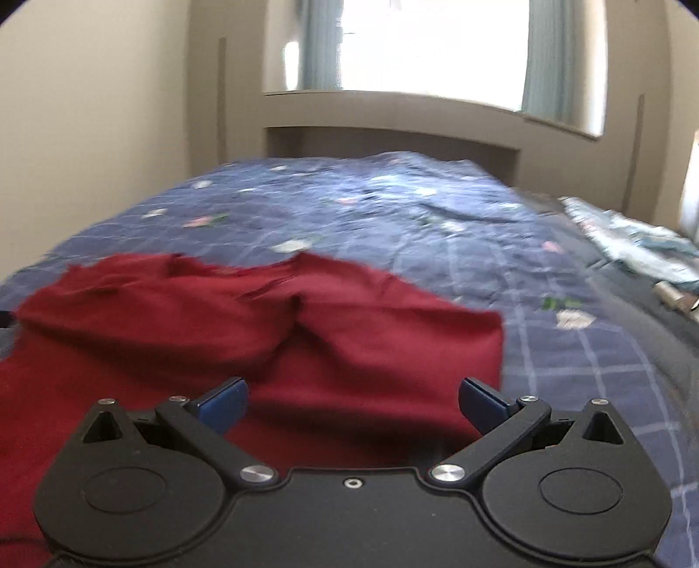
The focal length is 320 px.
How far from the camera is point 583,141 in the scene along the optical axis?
1.260m

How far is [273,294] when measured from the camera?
0.926 feet

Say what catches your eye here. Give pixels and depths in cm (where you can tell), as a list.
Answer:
- light patterned cloth (633, 240)
- beige headboard (391, 135): 164.2 cm

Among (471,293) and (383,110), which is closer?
(471,293)

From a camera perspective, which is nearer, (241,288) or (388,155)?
(241,288)

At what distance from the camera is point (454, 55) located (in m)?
1.623

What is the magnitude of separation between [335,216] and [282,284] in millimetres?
267

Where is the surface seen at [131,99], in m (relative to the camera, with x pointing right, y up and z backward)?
(-1.127, 1.017, -1.132)

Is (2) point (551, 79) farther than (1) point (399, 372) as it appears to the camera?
Yes

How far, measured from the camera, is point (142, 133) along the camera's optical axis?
4.248ft

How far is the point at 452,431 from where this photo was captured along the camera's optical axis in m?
0.148

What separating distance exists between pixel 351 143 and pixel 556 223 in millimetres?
1354

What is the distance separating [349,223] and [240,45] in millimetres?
1639

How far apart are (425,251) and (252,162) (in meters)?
0.928

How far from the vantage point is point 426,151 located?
1629 mm

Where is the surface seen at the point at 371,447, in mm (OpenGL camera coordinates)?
(10, -78, -162)

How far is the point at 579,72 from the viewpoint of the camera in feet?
4.267

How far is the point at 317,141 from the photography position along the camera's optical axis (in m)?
1.820
